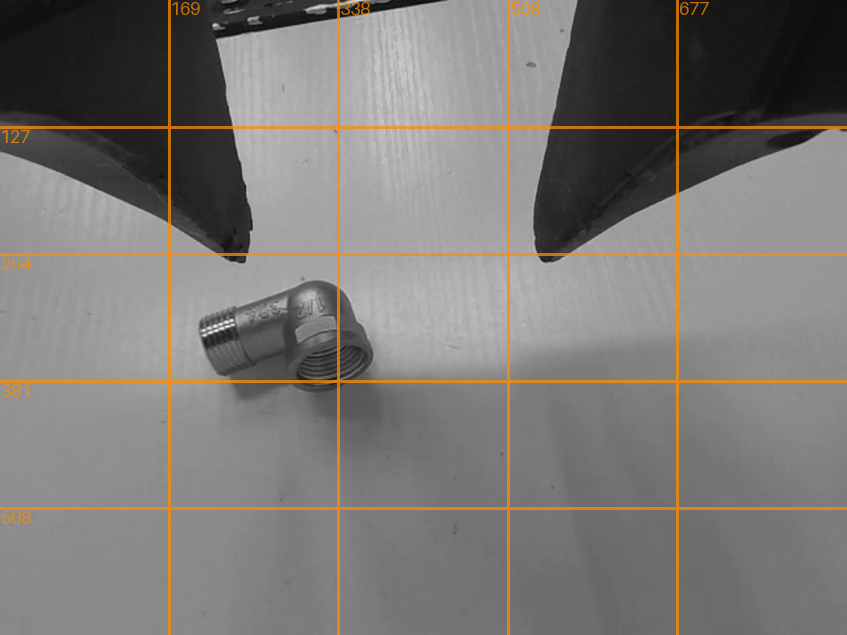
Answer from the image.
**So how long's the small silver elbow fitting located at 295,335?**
~0.046 m

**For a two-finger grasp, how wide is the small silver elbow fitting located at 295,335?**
~0.030 m

